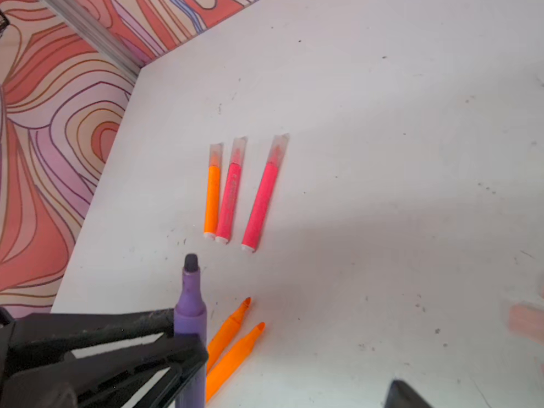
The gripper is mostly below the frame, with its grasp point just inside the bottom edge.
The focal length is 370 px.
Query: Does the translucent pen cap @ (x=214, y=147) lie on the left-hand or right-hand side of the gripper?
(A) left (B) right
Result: (A) left
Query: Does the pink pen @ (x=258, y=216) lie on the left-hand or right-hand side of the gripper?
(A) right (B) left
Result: (A) right
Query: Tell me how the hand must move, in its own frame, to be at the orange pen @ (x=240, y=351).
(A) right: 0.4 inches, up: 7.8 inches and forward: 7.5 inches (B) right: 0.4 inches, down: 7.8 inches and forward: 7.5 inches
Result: (B) right: 0.4 inches, down: 7.8 inches and forward: 7.5 inches
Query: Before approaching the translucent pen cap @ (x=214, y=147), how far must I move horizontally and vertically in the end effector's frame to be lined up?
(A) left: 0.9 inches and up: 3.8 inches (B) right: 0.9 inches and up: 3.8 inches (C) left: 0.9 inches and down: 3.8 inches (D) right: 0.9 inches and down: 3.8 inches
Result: (C) left: 0.9 inches and down: 3.8 inches
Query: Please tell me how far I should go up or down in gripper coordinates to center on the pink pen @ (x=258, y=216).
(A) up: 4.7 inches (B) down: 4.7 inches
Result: (B) down: 4.7 inches
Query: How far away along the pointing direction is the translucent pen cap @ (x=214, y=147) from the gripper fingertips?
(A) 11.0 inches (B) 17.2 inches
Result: (B) 17.2 inches
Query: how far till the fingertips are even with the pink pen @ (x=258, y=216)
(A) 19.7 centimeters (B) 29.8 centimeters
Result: (B) 29.8 centimeters
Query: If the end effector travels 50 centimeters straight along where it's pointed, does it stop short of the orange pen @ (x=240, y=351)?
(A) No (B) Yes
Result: (A) No
